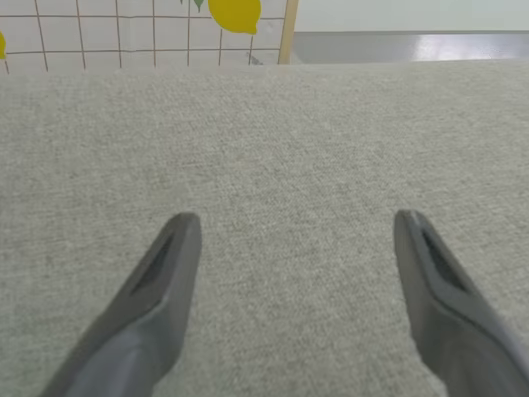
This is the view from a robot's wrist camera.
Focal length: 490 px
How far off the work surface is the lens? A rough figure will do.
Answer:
4 inches
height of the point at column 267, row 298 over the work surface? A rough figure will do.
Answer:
0 inches
